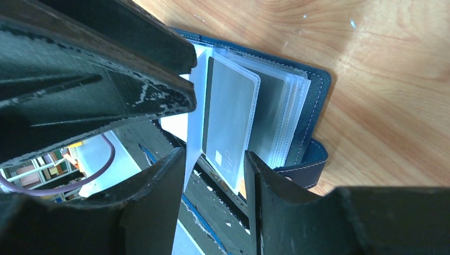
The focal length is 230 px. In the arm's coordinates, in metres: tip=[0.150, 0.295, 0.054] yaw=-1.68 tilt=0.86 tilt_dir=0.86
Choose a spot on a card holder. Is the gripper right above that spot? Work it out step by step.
Card holder: pixel (306, 155)
Going straight down, the gripper lands at: (230, 144)
Error right in the picture: about 0.045 m
Error up in the picture: about 0.001 m
Picture right, in the arm's axes = (cos(yaw), sin(yaw)) = (cos(-1.68), sin(-1.68)) = (-0.109, -0.994)
Picture up, in the arm's axes = (-sin(yaw), cos(yaw)) = (0.994, -0.109)
Move = error right * picture right + error up * picture up = 0.045 * (-0.109, -0.994) + 0.001 * (0.994, -0.109) = (-0.004, -0.045) m
Goal = tip + move = (0.150, 0.295) + (-0.004, -0.045) = (0.146, 0.250) m
Distance to move = sqrt((-0.004)^2 + (-0.045)^2) = 0.045 m
Lined up (within 0.02 m)? 0.045 >= 0.02, so no
